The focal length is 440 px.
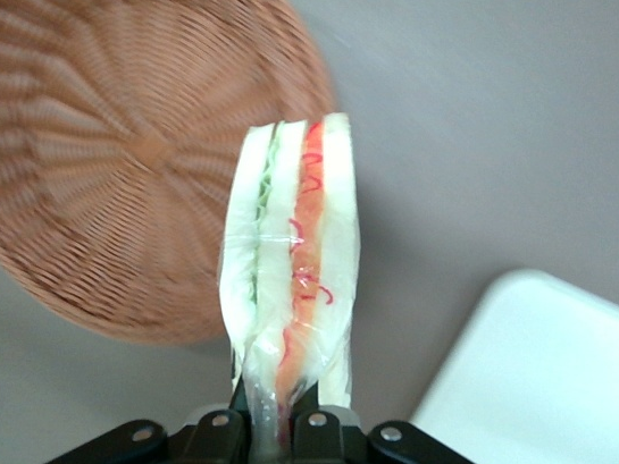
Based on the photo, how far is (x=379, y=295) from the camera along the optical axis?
36.6cm

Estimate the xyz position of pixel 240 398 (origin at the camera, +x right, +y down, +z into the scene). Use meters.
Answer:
(-0.021, 0.050, 0.130)

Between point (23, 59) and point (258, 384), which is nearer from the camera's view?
point (258, 384)

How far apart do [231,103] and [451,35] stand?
167 mm

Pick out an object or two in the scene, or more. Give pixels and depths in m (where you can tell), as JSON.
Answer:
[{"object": "basket", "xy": [119, 136], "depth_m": 0.352}, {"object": "tray", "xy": [562, 408], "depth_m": 0.363}, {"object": "clear-wrapped sandwich", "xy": [290, 272]}]

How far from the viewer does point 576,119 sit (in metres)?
0.318

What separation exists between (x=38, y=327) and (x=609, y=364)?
507 millimetres

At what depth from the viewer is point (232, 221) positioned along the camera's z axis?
0.570 ft

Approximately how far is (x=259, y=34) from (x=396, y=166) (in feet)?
0.450

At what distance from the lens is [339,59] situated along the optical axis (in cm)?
33.1

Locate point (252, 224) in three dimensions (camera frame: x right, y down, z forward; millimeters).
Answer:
(-22, -3, 171)

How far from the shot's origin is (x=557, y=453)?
1.218 ft

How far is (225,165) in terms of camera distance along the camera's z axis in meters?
0.342

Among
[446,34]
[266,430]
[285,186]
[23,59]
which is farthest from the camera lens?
[23,59]

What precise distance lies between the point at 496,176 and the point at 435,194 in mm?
47

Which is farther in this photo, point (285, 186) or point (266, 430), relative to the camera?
point (285, 186)

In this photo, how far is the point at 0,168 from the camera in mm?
352

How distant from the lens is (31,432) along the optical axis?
44.6cm
